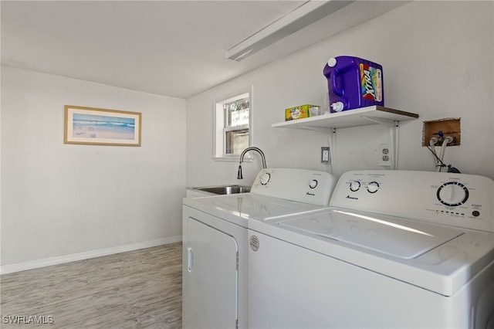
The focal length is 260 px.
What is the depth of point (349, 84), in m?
1.363
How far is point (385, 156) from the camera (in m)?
1.566
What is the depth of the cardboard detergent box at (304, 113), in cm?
171.0
